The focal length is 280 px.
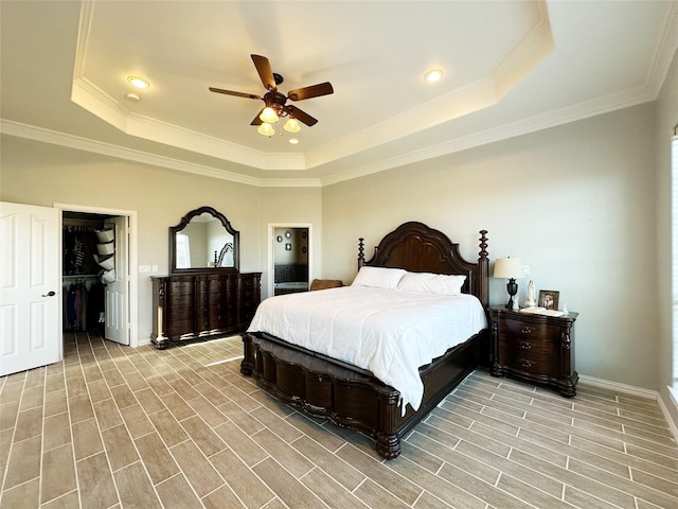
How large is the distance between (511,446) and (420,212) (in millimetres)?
3208

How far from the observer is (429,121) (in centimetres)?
361

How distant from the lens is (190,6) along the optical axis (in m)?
2.13

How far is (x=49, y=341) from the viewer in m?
3.66

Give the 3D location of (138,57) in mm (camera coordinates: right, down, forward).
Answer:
(-1916, -1876, 2689)

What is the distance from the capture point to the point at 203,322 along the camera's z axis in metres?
4.76

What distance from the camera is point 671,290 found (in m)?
2.33

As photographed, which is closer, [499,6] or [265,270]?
[499,6]

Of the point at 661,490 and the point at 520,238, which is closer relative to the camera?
the point at 661,490

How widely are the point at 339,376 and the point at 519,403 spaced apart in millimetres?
1849

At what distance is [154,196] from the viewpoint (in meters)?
4.67

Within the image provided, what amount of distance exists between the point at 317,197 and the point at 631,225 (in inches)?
188

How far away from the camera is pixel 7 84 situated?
266 centimetres

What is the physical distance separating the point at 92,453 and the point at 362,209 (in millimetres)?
4578

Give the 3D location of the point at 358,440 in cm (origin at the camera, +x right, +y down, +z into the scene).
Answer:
(15, 144, 219)

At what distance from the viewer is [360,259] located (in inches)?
201

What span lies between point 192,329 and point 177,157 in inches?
112

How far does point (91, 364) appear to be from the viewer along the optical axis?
370 cm

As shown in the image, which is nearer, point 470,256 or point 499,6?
point 499,6

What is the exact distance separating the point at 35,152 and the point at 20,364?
267cm

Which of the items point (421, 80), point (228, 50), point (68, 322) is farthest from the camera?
point (68, 322)

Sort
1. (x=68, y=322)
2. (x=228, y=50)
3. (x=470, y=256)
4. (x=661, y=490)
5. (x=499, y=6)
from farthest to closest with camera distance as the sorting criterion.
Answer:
(x=68, y=322) > (x=470, y=256) > (x=228, y=50) > (x=499, y=6) > (x=661, y=490)

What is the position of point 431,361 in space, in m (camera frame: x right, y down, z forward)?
(0.80, 0.92, 2.44)
